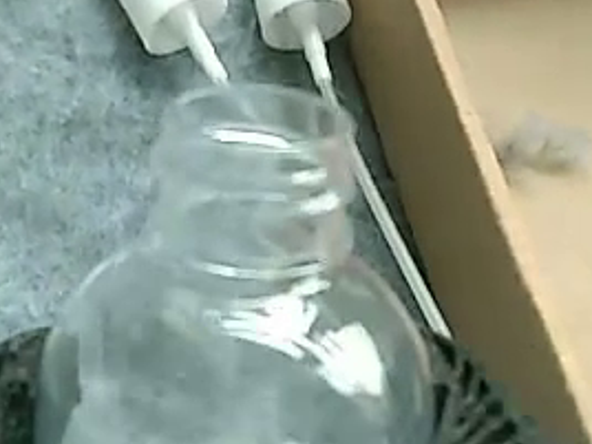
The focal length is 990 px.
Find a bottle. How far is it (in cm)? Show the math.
Position in the image: (233, 434)
Edges: (38, 390), (427, 394)
Apparent size = √((427 − 38)² + (394 − 390)²) = 389 px
True size ≈ 4.3 cm
Depth = focal length × true size ÷ apparent size = 990 × 4.3 ÷ 389 = 10.9 cm
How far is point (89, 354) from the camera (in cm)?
11.1
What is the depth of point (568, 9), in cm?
28.0
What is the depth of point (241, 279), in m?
0.109
